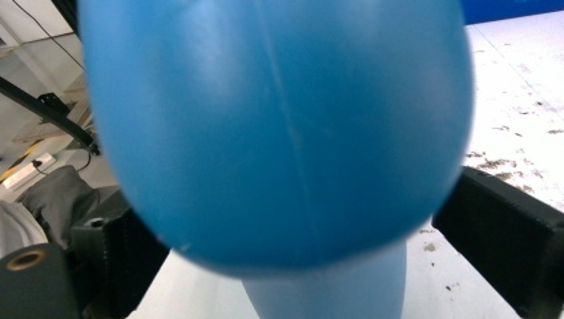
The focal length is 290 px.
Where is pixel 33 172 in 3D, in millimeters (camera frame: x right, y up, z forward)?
(-1128, -54, 1308)

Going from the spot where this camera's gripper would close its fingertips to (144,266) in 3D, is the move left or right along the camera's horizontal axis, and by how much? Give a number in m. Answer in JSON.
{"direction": "left", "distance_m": 0.044}

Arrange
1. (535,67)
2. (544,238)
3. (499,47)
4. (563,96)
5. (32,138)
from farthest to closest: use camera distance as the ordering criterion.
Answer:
1. (32,138)
2. (499,47)
3. (535,67)
4. (563,96)
5. (544,238)

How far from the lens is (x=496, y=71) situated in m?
0.26

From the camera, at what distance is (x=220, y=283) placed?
6.94 inches

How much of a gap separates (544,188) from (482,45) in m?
0.18

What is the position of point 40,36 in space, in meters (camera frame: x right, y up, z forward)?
(-1.828, 0.942, 2.181)

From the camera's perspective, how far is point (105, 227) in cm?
6.1

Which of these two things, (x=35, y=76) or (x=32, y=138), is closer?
(x=32, y=138)

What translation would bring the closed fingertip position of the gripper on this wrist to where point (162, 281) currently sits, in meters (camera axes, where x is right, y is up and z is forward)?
(-0.085, -0.070, 0.074)

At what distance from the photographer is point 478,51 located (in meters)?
0.28

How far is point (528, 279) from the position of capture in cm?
6.3

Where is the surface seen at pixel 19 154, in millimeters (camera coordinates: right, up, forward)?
(-1359, 28, 1489)

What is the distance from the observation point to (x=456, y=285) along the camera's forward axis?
5.86 inches

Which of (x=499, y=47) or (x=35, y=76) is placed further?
(x=35, y=76)

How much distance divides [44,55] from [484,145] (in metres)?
2.81

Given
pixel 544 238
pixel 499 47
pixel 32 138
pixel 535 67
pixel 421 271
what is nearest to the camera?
pixel 544 238

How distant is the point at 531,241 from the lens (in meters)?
0.06

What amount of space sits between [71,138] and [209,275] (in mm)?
1699

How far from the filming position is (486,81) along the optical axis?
9.79 inches

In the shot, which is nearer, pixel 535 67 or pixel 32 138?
pixel 535 67

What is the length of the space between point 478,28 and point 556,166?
0.20 metres

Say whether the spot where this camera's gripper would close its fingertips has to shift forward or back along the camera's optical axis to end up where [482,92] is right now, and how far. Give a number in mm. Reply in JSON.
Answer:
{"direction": "forward", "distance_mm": 128}

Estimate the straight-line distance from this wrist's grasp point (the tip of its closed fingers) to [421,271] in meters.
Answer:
0.10

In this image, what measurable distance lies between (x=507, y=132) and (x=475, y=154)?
0.03 metres

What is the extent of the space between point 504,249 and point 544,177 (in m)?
0.16

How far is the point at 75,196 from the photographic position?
0.36 meters
